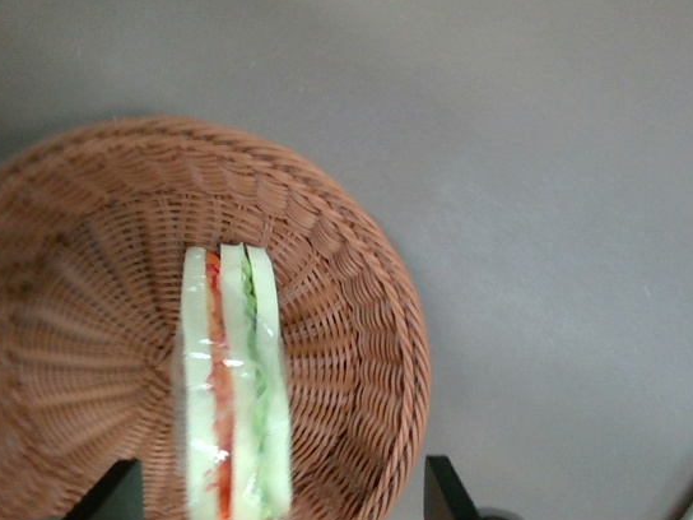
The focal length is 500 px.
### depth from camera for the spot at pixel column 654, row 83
32.3 centimetres

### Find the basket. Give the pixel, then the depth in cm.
column 362, row 301, 29.8 centimetres

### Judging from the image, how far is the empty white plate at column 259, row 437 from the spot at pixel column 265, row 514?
not visible

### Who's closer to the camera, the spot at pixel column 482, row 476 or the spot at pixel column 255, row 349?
the spot at pixel column 255, row 349

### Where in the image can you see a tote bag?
can't see any tote bag

